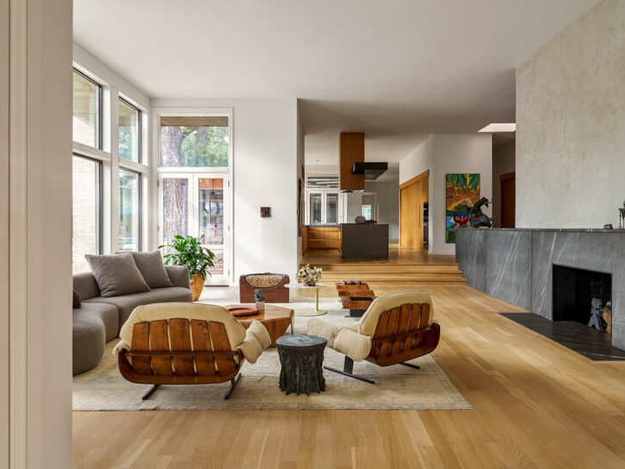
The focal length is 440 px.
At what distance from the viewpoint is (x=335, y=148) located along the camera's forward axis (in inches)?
529

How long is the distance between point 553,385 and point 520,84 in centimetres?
506

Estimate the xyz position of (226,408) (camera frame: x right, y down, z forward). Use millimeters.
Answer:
(-549, 1119, 2834)

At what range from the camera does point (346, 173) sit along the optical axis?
11.2 metres

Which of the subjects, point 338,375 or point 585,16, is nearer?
point 338,375

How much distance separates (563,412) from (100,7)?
5701 mm

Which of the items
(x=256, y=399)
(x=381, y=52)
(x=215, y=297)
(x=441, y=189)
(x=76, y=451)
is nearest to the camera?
(x=76, y=451)

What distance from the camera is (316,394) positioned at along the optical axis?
305 cm

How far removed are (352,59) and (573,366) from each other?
4724mm

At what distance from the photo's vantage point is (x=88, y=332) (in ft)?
11.9

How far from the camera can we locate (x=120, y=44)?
230 inches

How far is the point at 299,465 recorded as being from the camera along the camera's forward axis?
215 cm

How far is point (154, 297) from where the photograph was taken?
4.97m

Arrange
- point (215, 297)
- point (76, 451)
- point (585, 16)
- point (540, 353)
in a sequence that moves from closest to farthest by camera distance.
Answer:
point (76, 451), point (540, 353), point (585, 16), point (215, 297)

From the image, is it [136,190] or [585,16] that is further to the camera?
[136,190]

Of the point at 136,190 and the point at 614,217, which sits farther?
the point at 136,190

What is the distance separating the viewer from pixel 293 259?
8.33 m

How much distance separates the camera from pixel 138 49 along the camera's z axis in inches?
236

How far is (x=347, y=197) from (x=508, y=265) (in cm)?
1243

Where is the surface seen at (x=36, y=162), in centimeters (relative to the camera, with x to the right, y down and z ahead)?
(-94, -24, 151)

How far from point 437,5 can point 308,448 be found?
452 centimetres

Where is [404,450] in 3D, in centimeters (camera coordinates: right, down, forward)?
(48, 112, 227)

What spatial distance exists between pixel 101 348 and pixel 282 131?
544 cm
